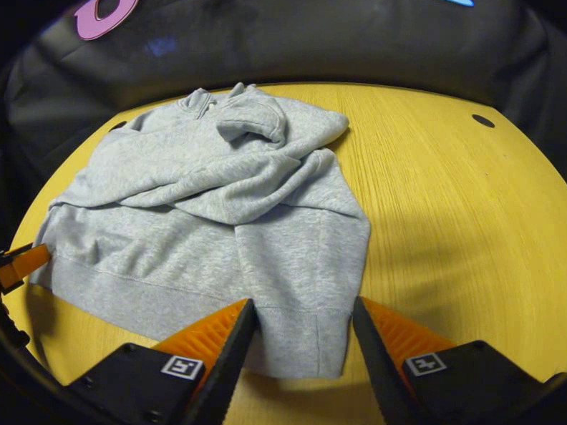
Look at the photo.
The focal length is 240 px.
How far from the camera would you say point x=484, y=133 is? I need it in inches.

11.1 in

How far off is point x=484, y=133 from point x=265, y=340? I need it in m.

0.494 m

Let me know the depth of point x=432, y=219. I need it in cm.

18.7 cm

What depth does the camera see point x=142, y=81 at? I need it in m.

0.436 m

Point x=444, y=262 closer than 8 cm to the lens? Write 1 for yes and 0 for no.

0

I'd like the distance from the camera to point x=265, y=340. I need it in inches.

5.1 in

